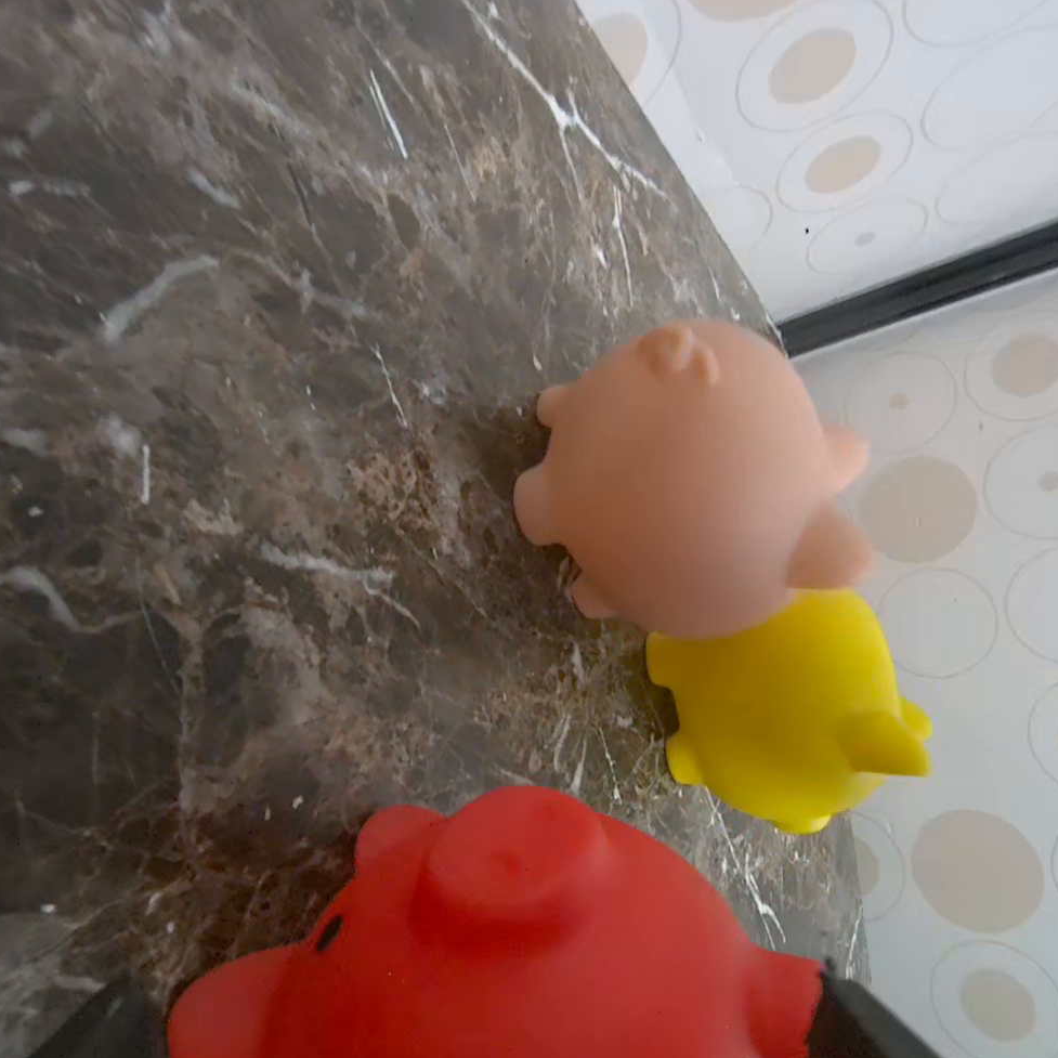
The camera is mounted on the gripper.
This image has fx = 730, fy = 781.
Q: Which lies at a shorter distance from the camera: the yellow piggy bank at 797,719 or the peach-pink piggy bank at 696,471?
A: the peach-pink piggy bank
Q: Does the peach-pink piggy bank at 696,471 measure wider than 5.6 cm across? True or false?
A: true
